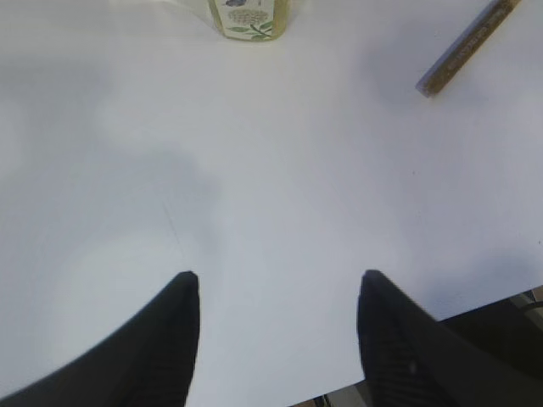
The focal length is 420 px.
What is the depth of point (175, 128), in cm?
33.8
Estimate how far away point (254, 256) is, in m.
0.337
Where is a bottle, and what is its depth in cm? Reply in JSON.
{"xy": [246, 20], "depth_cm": 29.7}
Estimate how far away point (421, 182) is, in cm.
33.9
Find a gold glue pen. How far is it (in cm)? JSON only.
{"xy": [495, 14], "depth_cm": 33.3}
